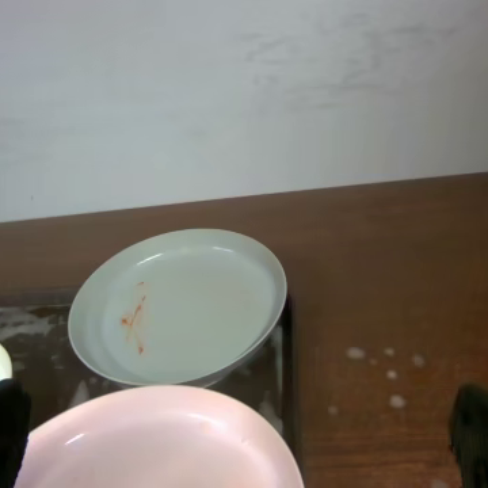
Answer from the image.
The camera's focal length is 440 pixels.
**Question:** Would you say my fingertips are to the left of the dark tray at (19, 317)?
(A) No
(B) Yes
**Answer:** A

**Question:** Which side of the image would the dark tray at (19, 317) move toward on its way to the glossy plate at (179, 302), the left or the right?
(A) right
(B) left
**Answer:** A

